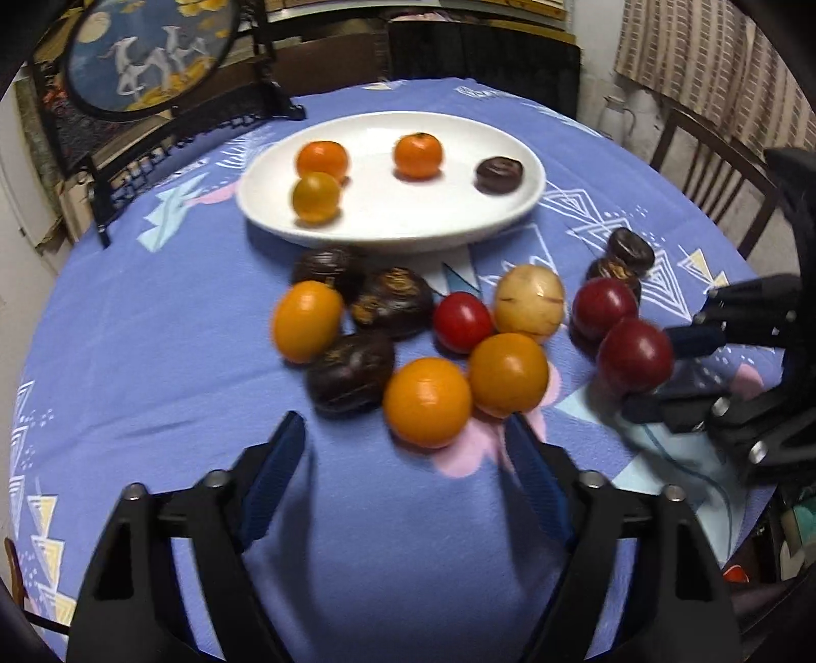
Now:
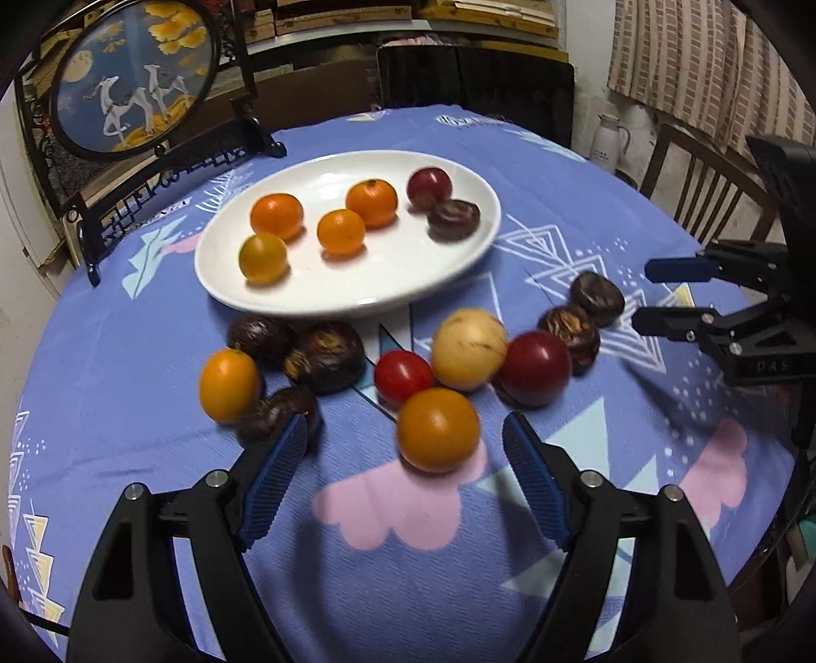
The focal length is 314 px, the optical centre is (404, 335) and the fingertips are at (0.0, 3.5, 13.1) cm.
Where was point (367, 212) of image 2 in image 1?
[415, 163]
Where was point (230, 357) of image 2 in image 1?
[316, 288]
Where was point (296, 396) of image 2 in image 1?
[374, 340]
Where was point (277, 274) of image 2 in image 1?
[331, 213]
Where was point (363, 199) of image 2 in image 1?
[412, 150]
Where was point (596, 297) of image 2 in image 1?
[632, 249]
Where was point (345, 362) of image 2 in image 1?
[420, 304]
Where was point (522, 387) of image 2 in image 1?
[592, 326]
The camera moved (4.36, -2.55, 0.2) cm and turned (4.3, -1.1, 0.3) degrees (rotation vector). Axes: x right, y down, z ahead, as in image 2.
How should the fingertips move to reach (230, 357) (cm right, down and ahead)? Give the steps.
In image 1: (316, 288)
Lens distortion: too large to triangulate
Estimated depth: about 14.4 cm
Right of the camera: about -9.0 cm
Down from the camera: about 1.1 cm
From the fingertips = (right, down, depth) - fingertips = (-9.0, 1.1, 14.4) - (0.0, 3.5, 13.1) = (-9.0, -2.4, 1.3) cm
Between the fingers? no
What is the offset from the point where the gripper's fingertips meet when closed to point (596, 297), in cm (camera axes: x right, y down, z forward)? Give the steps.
In image 1: (632, 249)
Lens distortion: too large to triangulate
Estimated depth: about 17.7 cm
Right of the camera: about 12.6 cm
Down from the camera: about -2.5 cm
From the fingertips = (right, down, depth) - fingertips = (12.6, -2.5, 17.7) - (0.0, 3.5, 13.1) = (12.6, -6.0, 4.6) cm
Between the fingers? no
